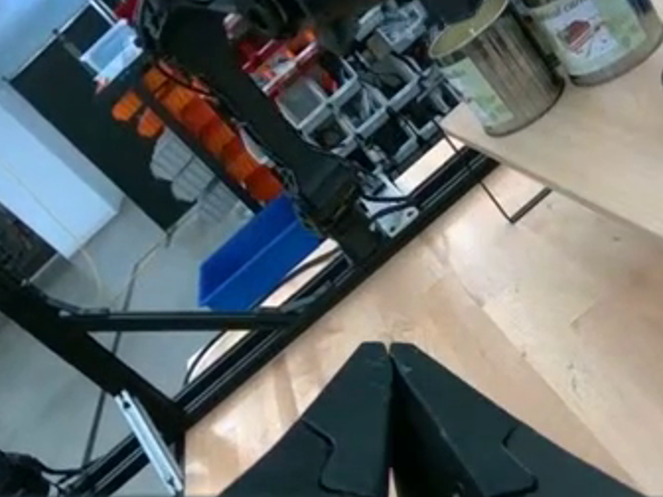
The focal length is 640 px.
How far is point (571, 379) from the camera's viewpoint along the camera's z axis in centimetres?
50.8

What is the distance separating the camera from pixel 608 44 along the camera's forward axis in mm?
476

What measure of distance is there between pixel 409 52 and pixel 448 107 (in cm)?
25.9

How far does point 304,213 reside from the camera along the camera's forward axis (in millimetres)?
802

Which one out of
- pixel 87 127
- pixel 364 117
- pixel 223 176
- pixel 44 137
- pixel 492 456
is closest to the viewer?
pixel 492 456

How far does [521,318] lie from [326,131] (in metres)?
1.96

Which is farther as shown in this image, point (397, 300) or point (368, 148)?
point (368, 148)

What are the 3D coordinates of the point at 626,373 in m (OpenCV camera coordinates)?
(0.221, 0.094, 0.478)

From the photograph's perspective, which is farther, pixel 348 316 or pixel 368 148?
pixel 368 148

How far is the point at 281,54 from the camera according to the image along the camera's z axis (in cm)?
238.9

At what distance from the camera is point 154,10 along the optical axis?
2.026 feet

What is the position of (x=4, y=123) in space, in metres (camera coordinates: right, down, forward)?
(-2.523, -0.967, 4.878)

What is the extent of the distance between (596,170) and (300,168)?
1.316 feet

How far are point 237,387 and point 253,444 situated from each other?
0.14 meters

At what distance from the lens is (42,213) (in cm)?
505.3

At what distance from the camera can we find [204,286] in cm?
269.9

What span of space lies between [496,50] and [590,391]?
0.899 ft

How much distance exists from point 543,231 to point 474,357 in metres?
0.16

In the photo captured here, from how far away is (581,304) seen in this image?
1.832 feet

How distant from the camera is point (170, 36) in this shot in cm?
64.7

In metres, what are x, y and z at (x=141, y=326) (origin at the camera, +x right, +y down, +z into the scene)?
(-0.244, 0.100, 0.813)

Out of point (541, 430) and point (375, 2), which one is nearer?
point (375, 2)

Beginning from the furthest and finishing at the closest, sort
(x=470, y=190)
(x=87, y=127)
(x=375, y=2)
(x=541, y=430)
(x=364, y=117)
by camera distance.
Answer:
1. (x=87, y=127)
2. (x=364, y=117)
3. (x=470, y=190)
4. (x=541, y=430)
5. (x=375, y=2)
